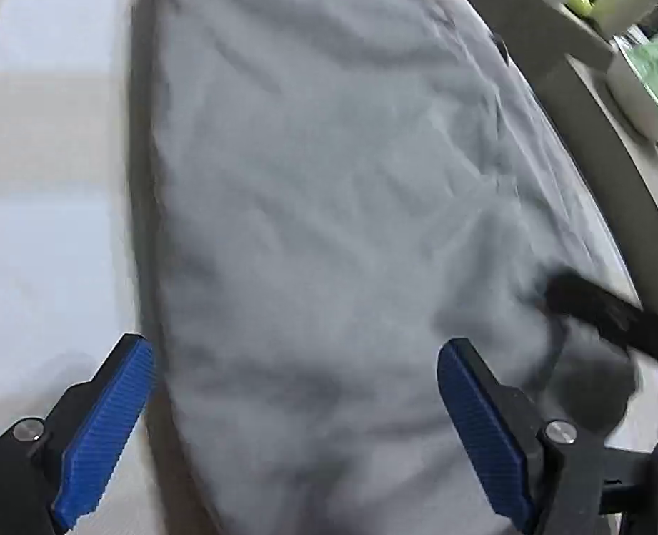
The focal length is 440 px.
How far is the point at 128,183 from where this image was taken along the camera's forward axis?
187mm

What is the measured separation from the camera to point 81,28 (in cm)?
20.3

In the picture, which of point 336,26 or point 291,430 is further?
point 336,26

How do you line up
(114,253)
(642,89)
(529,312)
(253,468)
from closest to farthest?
(253,468) → (114,253) → (529,312) → (642,89)

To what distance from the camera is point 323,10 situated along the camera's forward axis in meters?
0.24

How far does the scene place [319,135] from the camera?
0.21 metres

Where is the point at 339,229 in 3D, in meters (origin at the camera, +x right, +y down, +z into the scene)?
(0.005, -0.017, 0.190)

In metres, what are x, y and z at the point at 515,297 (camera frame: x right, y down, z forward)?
(0.097, 0.017, 0.214)

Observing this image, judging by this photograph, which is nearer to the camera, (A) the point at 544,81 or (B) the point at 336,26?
(B) the point at 336,26

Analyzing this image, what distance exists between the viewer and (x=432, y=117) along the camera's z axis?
25.1 cm

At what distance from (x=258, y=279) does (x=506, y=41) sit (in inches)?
22.39

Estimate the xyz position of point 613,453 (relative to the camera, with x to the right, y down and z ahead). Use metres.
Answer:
(0.060, 0.040, 0.072)

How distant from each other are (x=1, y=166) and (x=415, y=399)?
20.9 cm

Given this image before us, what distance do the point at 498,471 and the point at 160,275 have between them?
127mm

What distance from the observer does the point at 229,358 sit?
0.477ft

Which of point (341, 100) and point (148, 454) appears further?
point (341, 100)

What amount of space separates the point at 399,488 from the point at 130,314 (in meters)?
0.13

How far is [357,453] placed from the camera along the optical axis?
15.1cm

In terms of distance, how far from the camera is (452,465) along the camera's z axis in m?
0.16

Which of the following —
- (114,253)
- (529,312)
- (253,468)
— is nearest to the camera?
(253,468)

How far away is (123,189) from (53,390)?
0.10 metres

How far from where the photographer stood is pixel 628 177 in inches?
13.29

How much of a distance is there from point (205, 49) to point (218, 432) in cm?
17.8
